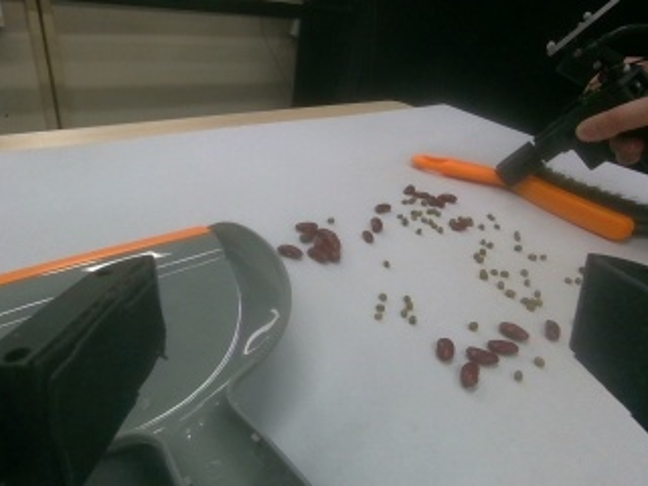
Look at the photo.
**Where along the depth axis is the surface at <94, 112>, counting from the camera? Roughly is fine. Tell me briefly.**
Looks like 1.40 meters.

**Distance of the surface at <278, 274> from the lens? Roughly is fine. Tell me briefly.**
0.23 meters from the camera.

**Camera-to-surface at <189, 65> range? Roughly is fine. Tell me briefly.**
I'd say 1.52 meters.

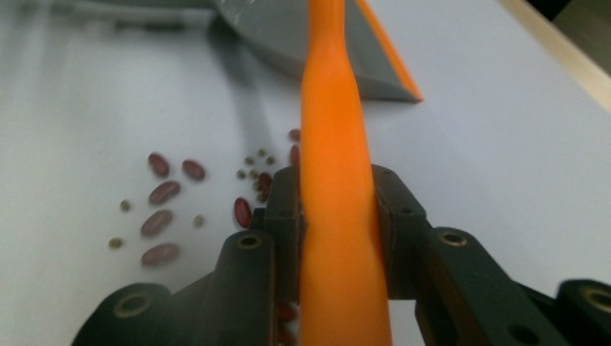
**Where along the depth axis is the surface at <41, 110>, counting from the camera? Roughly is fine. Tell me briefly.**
Looks like 0.18 meters.

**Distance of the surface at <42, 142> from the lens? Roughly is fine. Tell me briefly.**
0.17 meters from the camera.

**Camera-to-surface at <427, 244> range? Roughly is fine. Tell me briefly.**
I'd say 0.07 meters.

